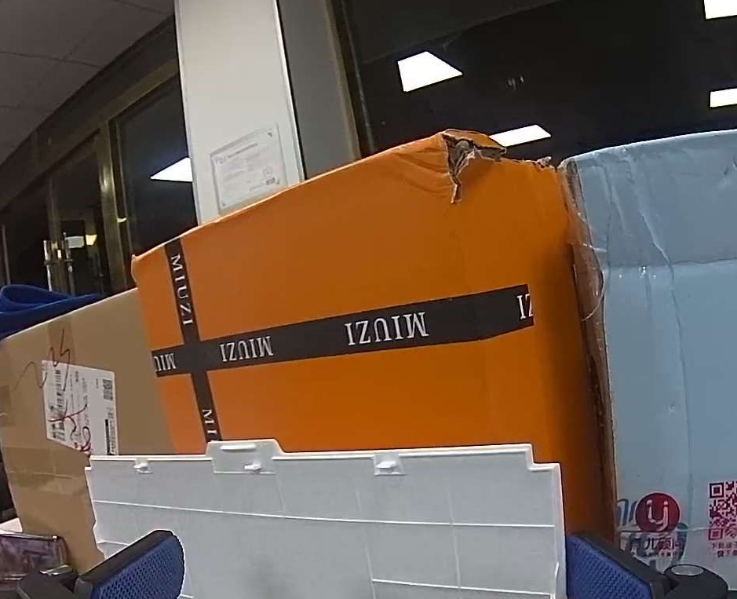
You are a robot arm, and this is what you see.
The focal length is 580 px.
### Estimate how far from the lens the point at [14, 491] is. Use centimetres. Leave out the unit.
55.0

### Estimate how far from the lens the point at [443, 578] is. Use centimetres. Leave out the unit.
13.9

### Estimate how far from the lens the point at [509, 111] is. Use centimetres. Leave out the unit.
332.8

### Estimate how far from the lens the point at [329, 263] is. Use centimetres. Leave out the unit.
21.9

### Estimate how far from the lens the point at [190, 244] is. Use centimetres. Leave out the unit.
27.1

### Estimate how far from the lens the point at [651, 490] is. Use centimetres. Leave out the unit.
18.6

